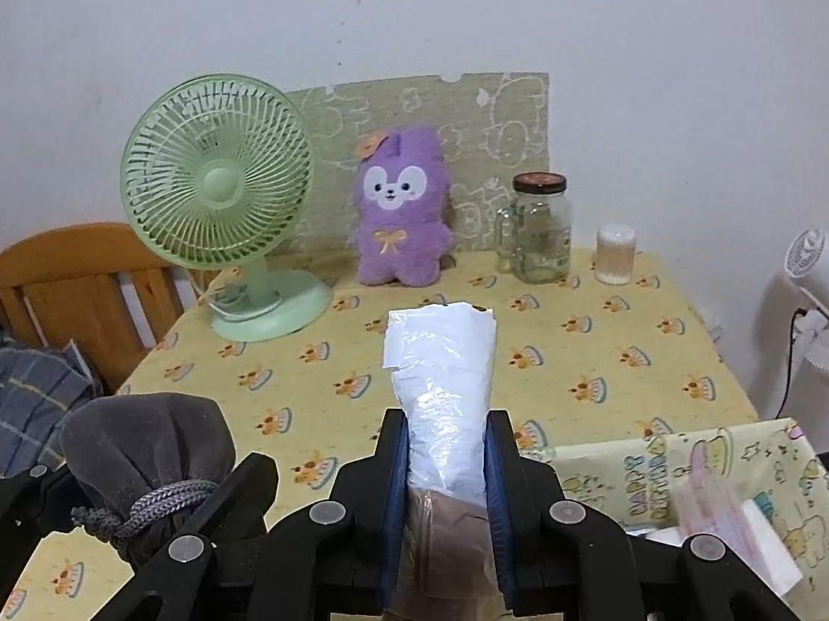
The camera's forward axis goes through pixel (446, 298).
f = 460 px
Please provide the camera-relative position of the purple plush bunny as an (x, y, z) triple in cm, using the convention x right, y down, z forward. -5.8, -15.9, 59.6
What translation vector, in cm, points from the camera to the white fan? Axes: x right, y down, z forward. 54.4, -6.5, 49.4
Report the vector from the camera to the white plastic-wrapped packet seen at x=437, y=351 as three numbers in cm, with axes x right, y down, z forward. -0.2, 1.1, 11.8
